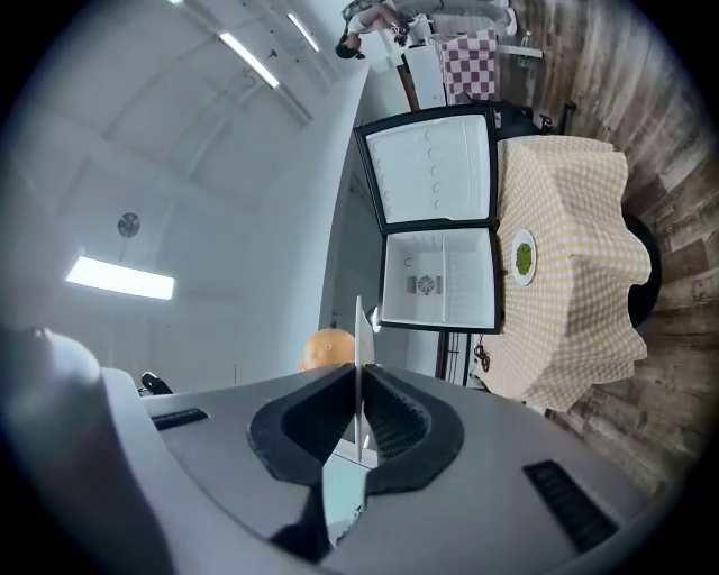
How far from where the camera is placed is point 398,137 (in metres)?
0.451

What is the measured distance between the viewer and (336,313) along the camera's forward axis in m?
3.777

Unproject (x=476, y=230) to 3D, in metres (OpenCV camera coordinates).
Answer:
(0.464, -0.212, 0.586)

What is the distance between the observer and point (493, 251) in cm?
54.1

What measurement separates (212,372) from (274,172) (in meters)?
3.551

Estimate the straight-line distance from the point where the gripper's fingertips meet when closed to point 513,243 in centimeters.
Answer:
59.8

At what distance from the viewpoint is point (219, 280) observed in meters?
2.093

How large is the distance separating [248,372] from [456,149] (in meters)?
3.296

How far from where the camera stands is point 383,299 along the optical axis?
2.266ft

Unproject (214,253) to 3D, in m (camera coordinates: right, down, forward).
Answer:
(-2.126, -0.443, 1.989)

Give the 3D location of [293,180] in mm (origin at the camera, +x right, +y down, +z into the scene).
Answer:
(-1158, -1790, 2556)

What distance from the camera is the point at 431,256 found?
2.753 ft

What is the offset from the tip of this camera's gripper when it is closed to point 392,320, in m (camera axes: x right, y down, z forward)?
(0.135, 0.095, 0.560)

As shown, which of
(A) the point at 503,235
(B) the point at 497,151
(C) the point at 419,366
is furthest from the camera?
(C) the point at 419,366

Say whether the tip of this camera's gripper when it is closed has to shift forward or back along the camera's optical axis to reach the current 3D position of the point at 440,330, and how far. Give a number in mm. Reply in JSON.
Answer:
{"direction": "forward", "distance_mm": 472}

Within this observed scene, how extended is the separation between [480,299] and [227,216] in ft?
10.338

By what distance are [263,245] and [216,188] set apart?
3.827 ft

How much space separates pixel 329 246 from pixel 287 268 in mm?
731

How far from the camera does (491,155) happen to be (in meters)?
0.370

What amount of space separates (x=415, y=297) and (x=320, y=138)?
11.214ft

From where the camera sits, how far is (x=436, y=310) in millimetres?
794

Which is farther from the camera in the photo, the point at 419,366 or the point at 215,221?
the point at 419,366

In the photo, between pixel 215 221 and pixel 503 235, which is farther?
pixel 215 221

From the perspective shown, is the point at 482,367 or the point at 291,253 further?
the point at 291,253

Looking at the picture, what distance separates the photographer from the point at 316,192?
86.52 inches

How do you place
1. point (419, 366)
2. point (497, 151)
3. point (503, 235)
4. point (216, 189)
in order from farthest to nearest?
point (419, 366) → point (216, 189) → point (503, 235) → point (497, 151)

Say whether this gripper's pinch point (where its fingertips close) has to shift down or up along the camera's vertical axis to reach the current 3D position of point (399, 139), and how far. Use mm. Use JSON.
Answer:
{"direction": "up", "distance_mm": 530}
